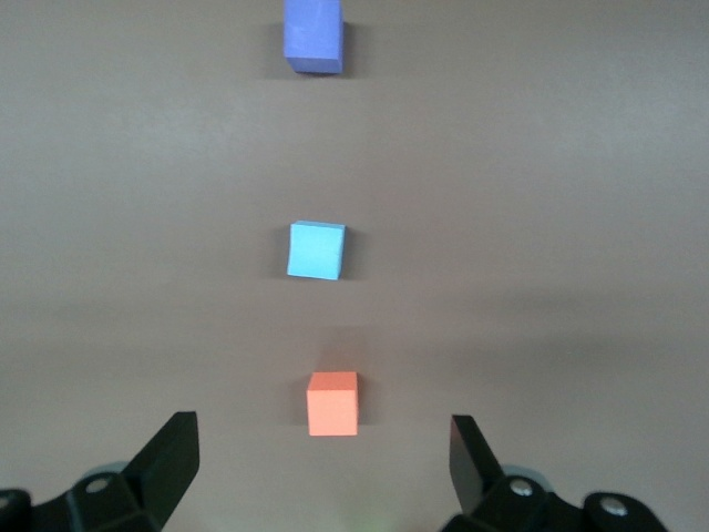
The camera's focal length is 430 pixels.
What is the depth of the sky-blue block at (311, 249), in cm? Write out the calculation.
True span: about 6.2 cm
Endpoints: (290, 247), (342, 253)
Span in the image = sqrt((342 - 290)^2 + (253 - 247)^2) = 52 px
Depth = focal length * true span / span in the image = 430 * 6.2 / 52 = 51.3 cm
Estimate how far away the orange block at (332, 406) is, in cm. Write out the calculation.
True span: about 7.9 cm
Endpoints: (332, 372), (332, 435)
Span in the image = 435 - 372 = 63 px
Depth = focal length * true span / span in the image = 430 * 7.9 / 63 = 53.9 cm
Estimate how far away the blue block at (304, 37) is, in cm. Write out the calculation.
True span: about 6.4 cm
Endpoints: (284, 37), (342, 37)
Span in the image = 342 - 284 = 58 px
Depth = focal length * true span / span in the image = 430 * 6.4 / 58 = 47.4 cm
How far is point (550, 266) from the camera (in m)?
0.56
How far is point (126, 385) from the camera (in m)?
0.61
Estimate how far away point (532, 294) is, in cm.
56.8
